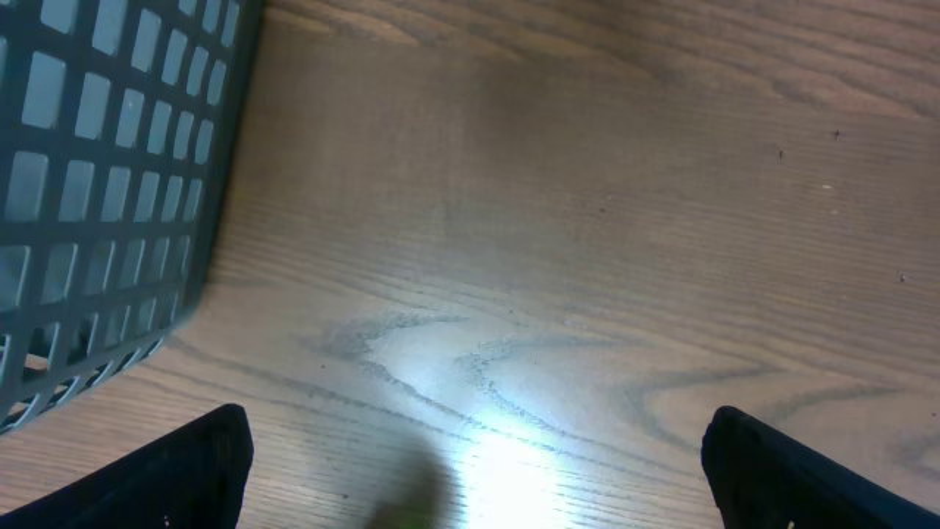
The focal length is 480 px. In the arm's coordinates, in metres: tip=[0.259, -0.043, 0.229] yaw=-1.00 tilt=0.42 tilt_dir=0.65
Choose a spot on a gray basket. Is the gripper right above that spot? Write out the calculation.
Gray basket: at (125, 68)
Going straight down, the gripper lands at: (483, 300)
Gap right in the image ~ -0.159 m
Gap up in the image ~ 0.115 m
Image right, in the arm's axes = (cos(yaw), sin(yaw)) = (cos(-1.00), sin(-1.00)) = (0.540, -0.841)
Image up, in the arm's axes = (-sin(yaw), cos(yaw)) = (0.841, 0.540)
Move = gap right * image right + gap up * image up = -0.159 * (0.540, -0.841) + 0.115 * (0.841, 0.540) = (0.011, 0.196) m
Goal = tip + move = (0.259, -0.043) + (0.011, 0.196) = (0.270, 0.153) m
Distance to move = sqrt(0.011**2 + 0.196**2) = 0.196 m
Lined up (within 0.02 m)? 0.196 >= 0.02, so no
